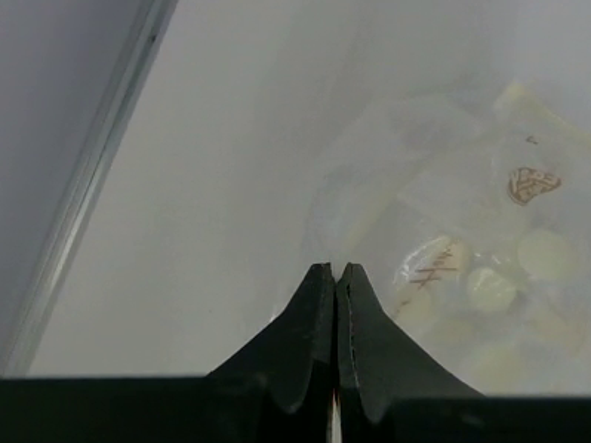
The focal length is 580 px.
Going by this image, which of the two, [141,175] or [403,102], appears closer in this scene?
[403,102]

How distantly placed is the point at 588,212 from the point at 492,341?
97 millimetres

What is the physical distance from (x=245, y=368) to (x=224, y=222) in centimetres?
35.3

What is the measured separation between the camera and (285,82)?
431 mm

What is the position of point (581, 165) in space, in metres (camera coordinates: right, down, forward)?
(0.175, -0.034, 0.342)

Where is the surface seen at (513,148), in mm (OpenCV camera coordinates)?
(139, -46, 359)

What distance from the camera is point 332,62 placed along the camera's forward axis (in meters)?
0.418

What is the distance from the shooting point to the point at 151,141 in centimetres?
47.2

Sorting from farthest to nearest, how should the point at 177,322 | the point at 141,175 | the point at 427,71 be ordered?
the point at 141,175, the point at 177,322, the point at 427,71

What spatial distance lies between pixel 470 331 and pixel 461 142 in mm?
121

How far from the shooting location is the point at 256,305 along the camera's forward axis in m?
0.415

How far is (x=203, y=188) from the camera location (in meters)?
0.446

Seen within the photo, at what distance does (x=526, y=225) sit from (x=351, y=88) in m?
0.154

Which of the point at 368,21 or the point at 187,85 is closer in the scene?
the point at 368,21

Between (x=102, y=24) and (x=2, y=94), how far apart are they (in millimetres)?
112

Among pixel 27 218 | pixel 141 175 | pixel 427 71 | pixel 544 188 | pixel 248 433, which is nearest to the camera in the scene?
pixel 248 433

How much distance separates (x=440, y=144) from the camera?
378 mm

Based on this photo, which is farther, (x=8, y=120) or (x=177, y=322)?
(x=8, y=120)

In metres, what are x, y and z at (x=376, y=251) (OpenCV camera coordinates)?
(0.055, 0.020, 0.386)

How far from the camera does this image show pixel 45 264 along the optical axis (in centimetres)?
51.2

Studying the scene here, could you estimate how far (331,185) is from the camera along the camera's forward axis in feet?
1.329

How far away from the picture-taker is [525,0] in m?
0.369

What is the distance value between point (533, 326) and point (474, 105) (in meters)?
0.145
